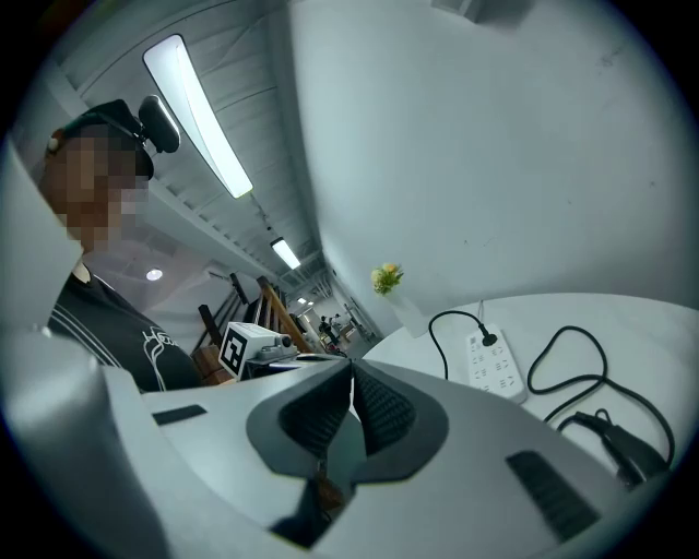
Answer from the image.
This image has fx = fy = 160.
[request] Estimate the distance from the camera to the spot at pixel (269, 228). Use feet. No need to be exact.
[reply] 7 feet.
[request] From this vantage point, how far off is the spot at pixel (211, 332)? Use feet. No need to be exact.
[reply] 8 feet.
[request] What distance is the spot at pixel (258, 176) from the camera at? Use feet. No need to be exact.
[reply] 5 feet.
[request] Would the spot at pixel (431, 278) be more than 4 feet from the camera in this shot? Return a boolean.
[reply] False
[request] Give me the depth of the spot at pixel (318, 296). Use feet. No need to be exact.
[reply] 14 feet.
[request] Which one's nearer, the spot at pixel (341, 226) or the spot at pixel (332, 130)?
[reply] The spot at pixel (332, 130).
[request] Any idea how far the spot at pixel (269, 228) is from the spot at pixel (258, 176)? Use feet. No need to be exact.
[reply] 3 feet.
